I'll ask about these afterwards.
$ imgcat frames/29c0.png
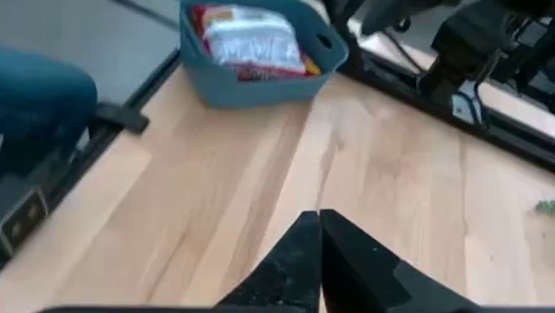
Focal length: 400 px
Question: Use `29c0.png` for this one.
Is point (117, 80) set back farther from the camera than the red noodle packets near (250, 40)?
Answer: yes

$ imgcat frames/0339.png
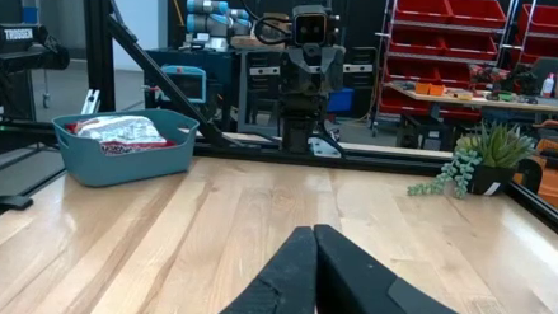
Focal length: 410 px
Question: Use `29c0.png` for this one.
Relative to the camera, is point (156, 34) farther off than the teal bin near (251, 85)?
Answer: yes

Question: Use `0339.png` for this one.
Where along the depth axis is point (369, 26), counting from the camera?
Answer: about 3929 mm

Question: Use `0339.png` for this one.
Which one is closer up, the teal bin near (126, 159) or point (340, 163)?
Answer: the teal bin near (126, 159)

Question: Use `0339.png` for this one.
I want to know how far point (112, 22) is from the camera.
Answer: about 696 mm

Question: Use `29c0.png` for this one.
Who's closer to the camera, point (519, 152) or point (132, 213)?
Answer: point (132, 213)

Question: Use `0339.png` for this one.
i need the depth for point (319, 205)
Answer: about 590 mm

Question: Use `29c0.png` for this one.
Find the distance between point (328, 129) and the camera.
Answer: about 529 mm

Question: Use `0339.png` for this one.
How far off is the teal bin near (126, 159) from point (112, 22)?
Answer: about 263 mm

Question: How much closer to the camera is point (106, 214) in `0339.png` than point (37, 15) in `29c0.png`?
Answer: 1223 mm

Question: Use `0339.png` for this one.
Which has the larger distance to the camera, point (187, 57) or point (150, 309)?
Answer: point (187, 57)

